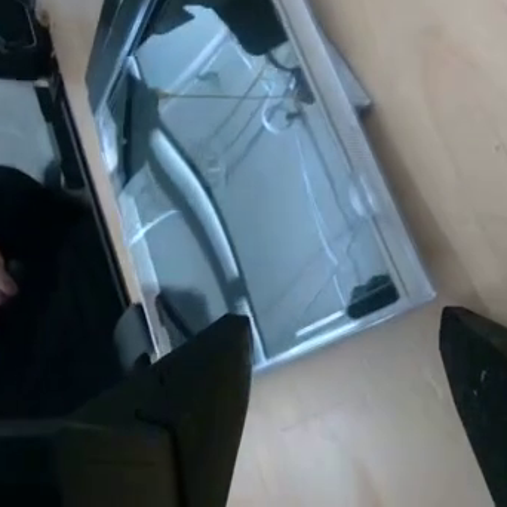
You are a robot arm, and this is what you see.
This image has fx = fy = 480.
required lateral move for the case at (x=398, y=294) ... right
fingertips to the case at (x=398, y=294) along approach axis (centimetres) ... 0.7
